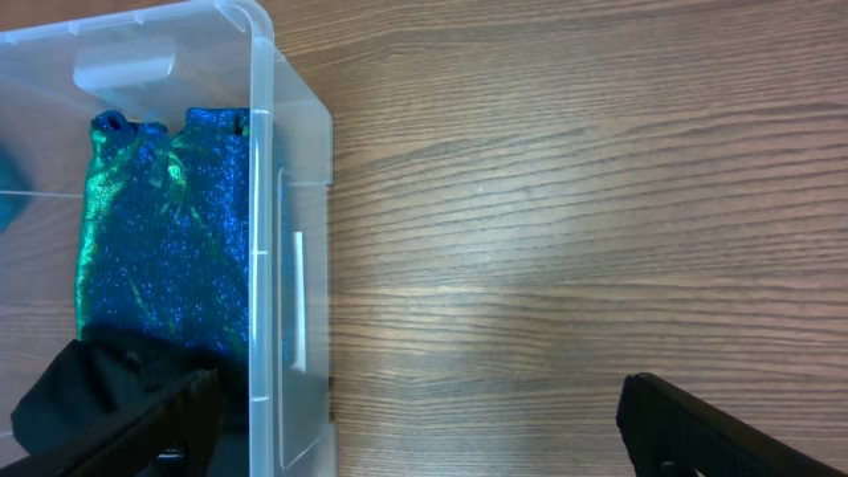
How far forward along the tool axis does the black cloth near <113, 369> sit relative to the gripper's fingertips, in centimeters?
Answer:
18.1 cm
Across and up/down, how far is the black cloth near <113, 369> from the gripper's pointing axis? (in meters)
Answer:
0.236 m to the left, 0.156 m down
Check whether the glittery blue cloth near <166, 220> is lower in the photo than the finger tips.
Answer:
no
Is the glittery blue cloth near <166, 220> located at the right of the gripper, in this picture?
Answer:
no
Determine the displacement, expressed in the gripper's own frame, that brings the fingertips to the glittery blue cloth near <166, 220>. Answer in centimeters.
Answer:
20.4 cm to the left, 5.9 cm down, 24.2 cm forward
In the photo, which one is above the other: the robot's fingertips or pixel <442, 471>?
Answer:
the robot's fingertips
